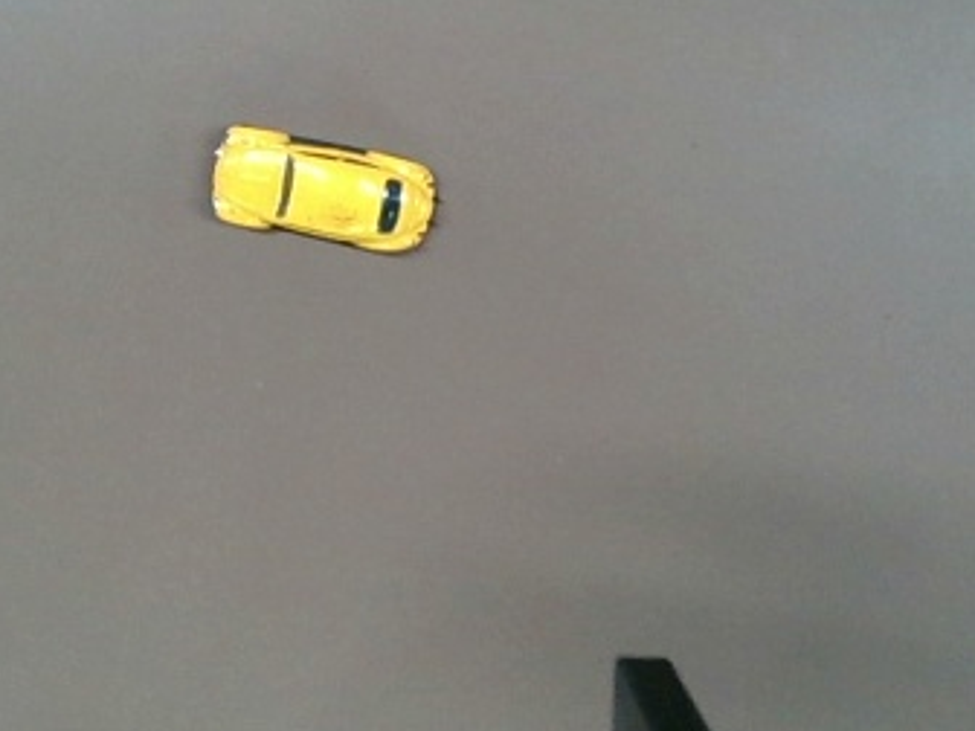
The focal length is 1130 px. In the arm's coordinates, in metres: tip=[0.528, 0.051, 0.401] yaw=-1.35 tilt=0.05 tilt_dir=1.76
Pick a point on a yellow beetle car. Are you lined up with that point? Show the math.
Yellow beetle car: at (355, 195)
Spot straight below the gripper: (375, 297)
Offset right in the image ≈ -0.006 m
Offset up in the image ≈ 0.054 m
Image right, in the arm's axes = (cos(yaw), sin(yaw)) = (cos(-1.35), sin(-1.35)) = (0.219, -0.976)
Image up, in the arm's axes = (-sin(yaw), cos(yaw)) = (0.976, 0.219)
Move = offset right × image right + offset up × image up = -0.006 × (0.219, -0.976) + 0.054 × (0.976, 0.219) = (0.051, 0.018) m
Goal = tip + move = (0.528, 0.051) + (0.051, 0.018) = (0.579, 0.069) m
Length of the move = √(0.051² + 0.018²) = 0.054 m
Lined up (within 0.02 m)? 0.054 ≥ 0.02, so no
